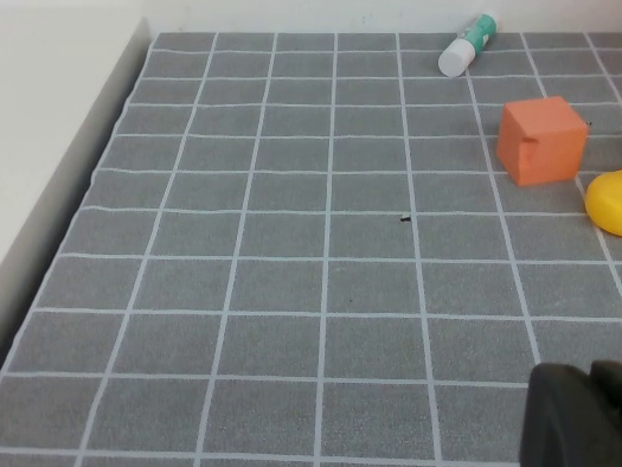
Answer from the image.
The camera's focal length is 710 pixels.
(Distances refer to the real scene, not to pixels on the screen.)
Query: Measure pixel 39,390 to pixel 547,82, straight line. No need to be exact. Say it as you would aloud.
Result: four hundred twenty-three millimetres
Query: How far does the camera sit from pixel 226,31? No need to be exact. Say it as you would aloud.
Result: six hundred thirty-seven millimetres
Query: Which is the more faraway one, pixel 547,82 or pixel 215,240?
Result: pixel 547,82
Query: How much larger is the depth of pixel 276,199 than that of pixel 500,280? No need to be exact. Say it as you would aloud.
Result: sixty millimetres
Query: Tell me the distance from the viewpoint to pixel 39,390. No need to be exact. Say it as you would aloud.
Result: three hundred forty-two millimetres
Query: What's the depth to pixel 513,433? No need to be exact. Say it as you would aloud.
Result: three hundred eighteen millimetres
